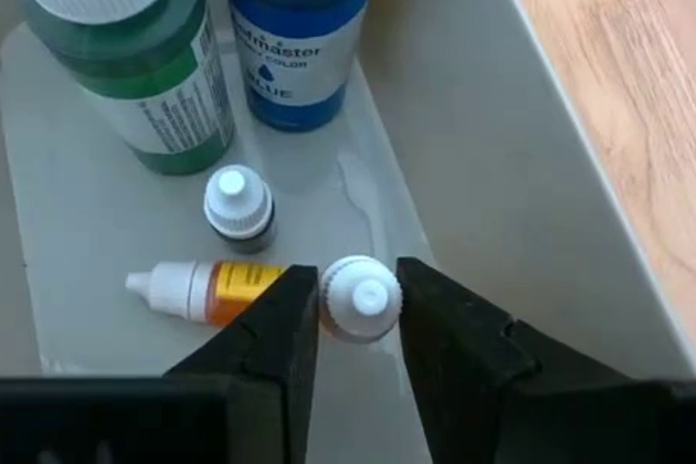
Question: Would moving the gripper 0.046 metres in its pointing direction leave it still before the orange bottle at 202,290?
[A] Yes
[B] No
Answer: [B]

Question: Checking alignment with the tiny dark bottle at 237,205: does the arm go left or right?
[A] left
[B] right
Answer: [A]

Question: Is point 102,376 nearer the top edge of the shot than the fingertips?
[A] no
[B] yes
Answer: [A]

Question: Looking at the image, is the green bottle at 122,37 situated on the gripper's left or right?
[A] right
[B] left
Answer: [B]

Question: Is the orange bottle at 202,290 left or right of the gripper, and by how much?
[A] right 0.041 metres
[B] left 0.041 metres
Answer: [B]

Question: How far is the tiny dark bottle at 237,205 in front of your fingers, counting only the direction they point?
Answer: 0.014 metres

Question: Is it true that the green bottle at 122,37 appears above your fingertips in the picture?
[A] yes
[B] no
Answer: [A]

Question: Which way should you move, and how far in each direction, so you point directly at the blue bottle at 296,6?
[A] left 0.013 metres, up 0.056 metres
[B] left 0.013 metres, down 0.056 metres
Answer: [A]

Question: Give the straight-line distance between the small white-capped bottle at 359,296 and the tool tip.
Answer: 0.018 metres

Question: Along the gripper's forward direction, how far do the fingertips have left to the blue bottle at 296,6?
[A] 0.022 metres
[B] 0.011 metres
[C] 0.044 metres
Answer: [B]

